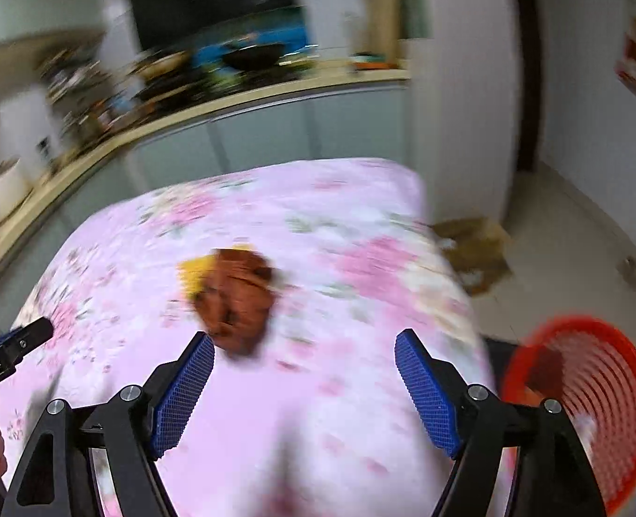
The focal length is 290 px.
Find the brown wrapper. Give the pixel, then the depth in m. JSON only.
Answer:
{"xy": [237, 302], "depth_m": 0.210}

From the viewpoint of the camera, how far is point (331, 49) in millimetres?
1223

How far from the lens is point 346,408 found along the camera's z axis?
0.560 feet

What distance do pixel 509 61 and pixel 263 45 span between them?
904 millimetres

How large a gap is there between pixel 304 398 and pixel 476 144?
36.83 inches

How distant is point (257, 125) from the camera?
0.970 m

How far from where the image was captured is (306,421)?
169 mm

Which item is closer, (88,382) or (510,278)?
(88,382)

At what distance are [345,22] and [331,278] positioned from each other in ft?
4.849

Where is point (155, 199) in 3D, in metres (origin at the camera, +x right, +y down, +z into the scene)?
(-0.302, -0.112, 0.467)

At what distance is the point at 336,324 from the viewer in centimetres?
22.3

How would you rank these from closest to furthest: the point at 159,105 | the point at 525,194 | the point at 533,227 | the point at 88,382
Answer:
the point at 88,382
the point at 159,105
the point at 533,227
the point at 525,194

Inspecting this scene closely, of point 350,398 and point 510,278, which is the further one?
point 510,278

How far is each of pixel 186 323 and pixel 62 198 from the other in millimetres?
817

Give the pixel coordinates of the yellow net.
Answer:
(195, 273)

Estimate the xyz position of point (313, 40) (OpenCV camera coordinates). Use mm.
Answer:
(-8, -1133, 1184)

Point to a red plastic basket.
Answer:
(597, 409)

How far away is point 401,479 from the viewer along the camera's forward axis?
0.127 metres

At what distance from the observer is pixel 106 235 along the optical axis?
0.408 m

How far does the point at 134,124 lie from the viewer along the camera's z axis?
3.533ft
